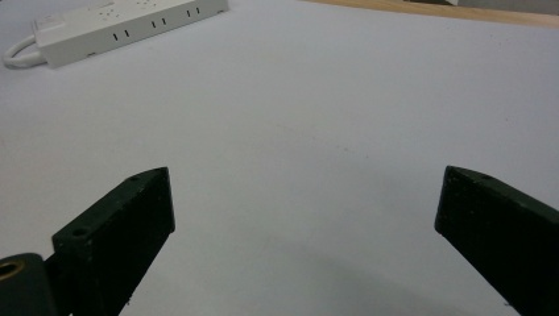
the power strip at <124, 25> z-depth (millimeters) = 312
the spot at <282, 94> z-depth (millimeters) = 237
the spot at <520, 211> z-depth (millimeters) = 67
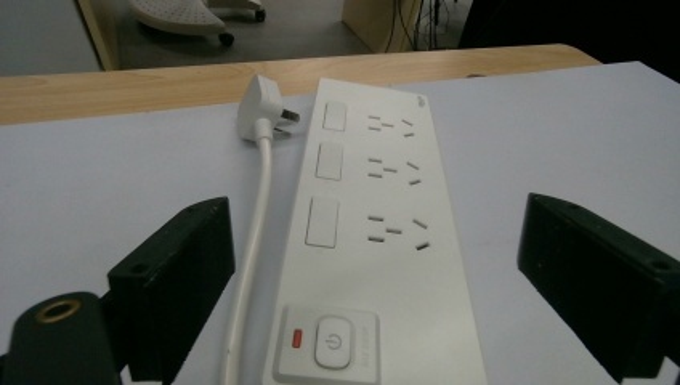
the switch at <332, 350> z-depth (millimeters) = 129
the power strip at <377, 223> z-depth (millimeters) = 175
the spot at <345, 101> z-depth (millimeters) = 245
